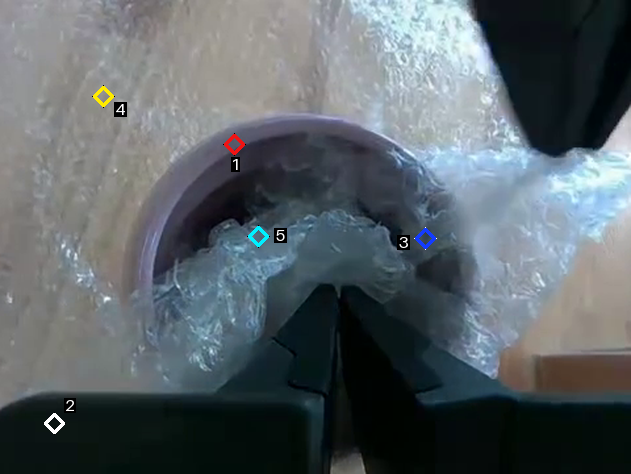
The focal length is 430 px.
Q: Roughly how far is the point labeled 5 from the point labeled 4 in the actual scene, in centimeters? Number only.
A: 9.8
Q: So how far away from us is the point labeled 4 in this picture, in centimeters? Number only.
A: 16.2
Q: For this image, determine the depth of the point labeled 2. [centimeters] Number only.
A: 3.3
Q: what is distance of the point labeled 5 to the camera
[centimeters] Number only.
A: 11.4
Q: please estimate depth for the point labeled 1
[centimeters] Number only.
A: 11.0
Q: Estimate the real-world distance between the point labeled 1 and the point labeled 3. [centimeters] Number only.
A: 5.6
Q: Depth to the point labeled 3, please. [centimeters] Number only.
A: 11.5
